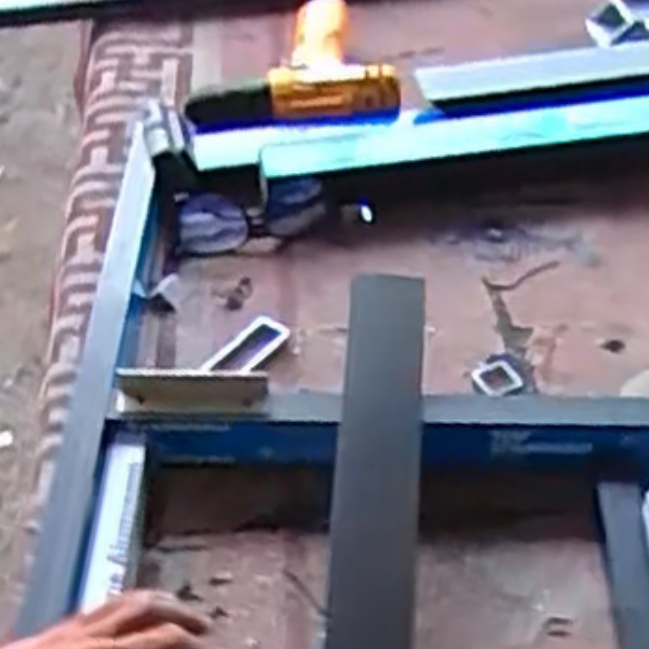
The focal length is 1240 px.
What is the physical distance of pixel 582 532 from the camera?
2.631 feet

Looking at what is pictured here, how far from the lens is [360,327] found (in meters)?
0.800

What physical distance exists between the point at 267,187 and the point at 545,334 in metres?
0.260

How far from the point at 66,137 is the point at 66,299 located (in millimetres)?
1557

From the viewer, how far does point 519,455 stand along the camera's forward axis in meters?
0.812

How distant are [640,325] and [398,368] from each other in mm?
242

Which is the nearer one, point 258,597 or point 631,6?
point 258,597

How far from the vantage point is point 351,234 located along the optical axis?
3.303 feet

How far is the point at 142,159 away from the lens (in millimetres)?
1039

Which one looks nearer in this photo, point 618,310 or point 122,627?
point 122,627

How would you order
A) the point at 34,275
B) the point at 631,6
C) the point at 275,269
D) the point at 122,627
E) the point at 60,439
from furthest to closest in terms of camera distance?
the point at 34,275 → the point at 631,6 → the point at 275,269 → the point at 60,439 → the point at 122,627

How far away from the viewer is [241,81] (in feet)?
3.643

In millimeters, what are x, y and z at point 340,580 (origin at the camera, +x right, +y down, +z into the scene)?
(9, 144, 698)

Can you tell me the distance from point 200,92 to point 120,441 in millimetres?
444

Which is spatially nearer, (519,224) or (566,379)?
(566,379)

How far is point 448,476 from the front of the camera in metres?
0.818

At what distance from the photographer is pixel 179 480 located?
827 millimetres

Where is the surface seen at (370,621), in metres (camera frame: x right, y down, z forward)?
(0.025, 0.161, 0.676)

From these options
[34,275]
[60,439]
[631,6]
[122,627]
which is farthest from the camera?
[34,275]

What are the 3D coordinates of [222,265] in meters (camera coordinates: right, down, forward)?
(-0.081, -0.047, 0.988)

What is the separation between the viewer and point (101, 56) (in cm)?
122.3

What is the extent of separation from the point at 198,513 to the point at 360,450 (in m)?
0.138

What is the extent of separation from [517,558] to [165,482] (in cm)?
23.6
